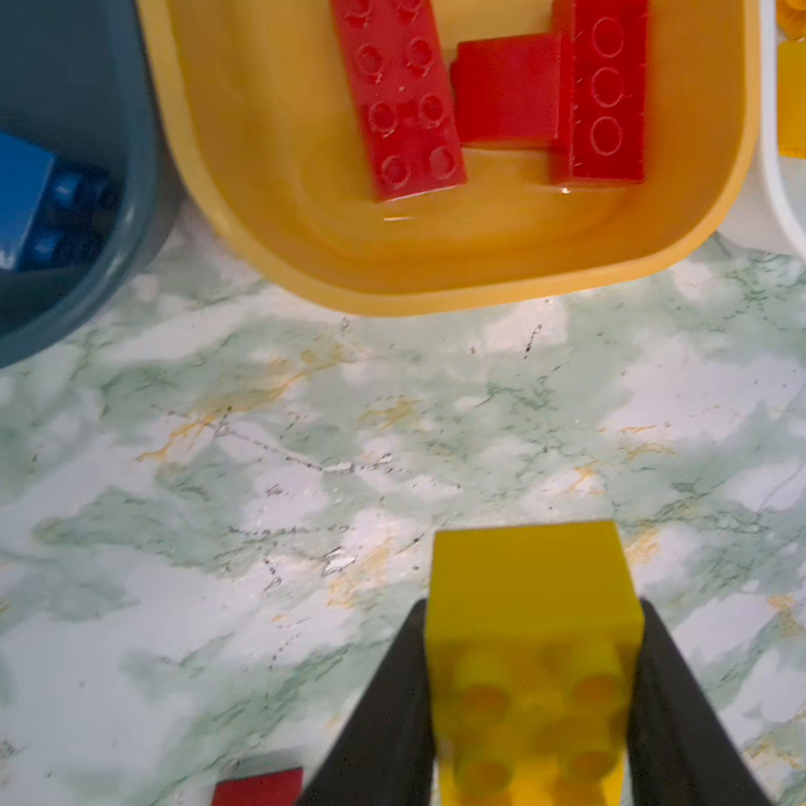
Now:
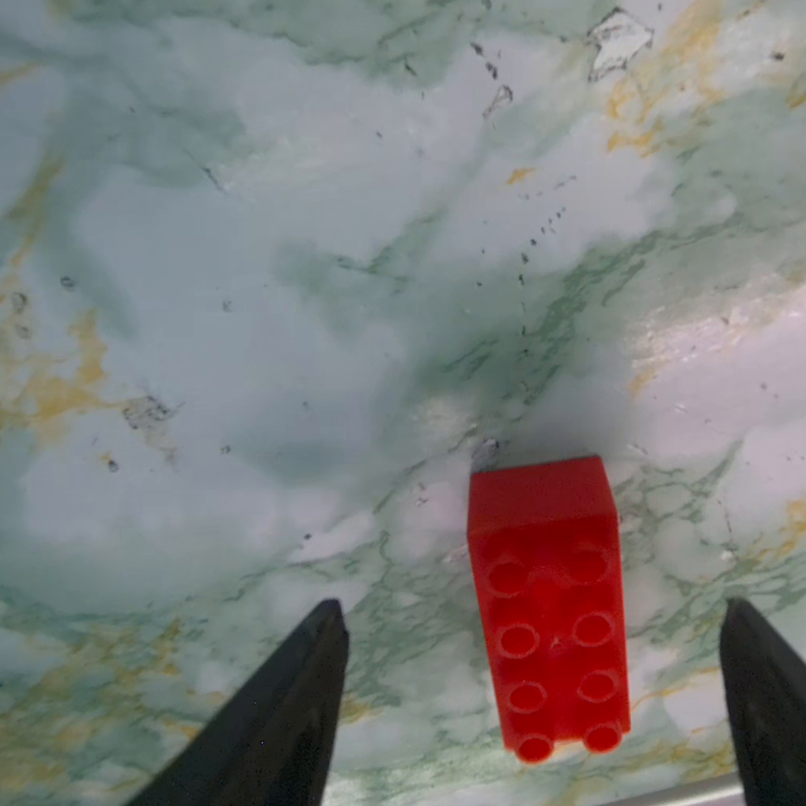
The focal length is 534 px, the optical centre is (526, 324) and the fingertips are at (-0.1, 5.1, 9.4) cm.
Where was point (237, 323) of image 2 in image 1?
[85, 695]
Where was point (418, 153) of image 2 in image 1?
[223, 607]
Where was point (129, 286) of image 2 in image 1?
[19, 675]
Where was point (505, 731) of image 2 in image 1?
out of view
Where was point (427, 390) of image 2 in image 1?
[198, 734]
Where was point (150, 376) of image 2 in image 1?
[11, 729]
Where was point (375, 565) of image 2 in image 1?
out of view
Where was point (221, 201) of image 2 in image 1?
[99, 628]
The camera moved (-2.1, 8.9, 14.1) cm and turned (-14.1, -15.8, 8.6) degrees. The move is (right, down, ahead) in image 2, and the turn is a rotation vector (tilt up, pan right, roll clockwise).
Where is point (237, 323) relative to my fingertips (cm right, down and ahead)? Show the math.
In image 1: (85, 695)
Lens distortion: small, but non-square pixels can throw off triangulation
Estimated depth ≈ 11.2 cm
Right of the camera = (x − centre x) × depth / focal length = (237 − 526) × 11.2 / 534 = -6.1 cm
Down from the camera = (y − centre y) × depth / focal length = (323 − 324) × 11.2 / 534 = 0.0 cm
Offset = (right, down, depth) − fingertips = (-6.1, 0.0, 11.2) − (-0.1, 5.1, 9.4) = (-6.0, -5.1, 1.8) cm
Between the fingers? no
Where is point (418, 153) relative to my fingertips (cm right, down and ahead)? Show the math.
In image 1: (223, 607)
Lens distortion: small, but non-square pixels can throw off triangulation
Estimated depth ≈ 10.4 cm
Right of the camera ≈ -2.1 cm
Down from the camera ≈ -3.1 cm
Offset = (right, down, depth) − fingertips = (-2.1, -3.1, 10.4) − (-0.1, 5.1, 9.4) = (-2.0, -8.2, 1.0) cm
Between the fingers? no
